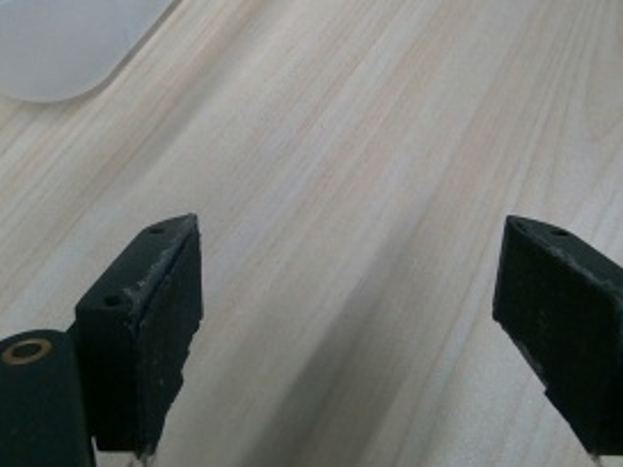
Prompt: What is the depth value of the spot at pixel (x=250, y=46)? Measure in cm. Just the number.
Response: 16.3

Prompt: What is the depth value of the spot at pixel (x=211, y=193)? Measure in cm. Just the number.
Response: 14.5

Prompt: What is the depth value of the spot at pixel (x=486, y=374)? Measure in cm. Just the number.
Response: 13.4

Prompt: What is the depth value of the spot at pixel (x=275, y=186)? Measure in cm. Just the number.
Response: 14.7

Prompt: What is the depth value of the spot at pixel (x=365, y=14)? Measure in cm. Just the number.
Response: 17.2

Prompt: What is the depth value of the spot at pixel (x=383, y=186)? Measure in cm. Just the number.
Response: 15.0

